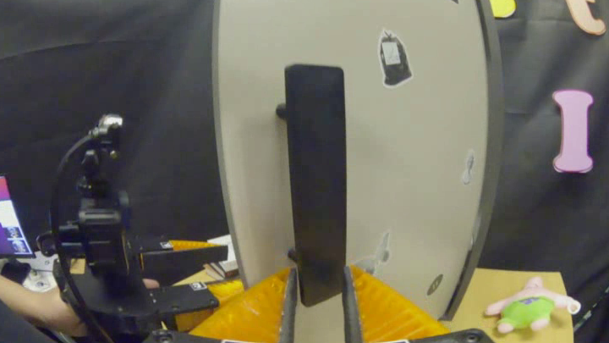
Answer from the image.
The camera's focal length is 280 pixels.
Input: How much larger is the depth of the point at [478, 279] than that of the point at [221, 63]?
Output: 19.1 inches
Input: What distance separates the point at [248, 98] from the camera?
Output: 5.1 inches
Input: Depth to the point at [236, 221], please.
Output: 5.3 inches
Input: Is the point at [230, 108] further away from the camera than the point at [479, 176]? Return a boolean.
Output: false
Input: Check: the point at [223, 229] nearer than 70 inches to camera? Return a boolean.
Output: true
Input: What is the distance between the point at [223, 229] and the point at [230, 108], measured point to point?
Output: 39.2 inches
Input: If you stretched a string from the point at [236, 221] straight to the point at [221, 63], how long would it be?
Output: 3.5 inches
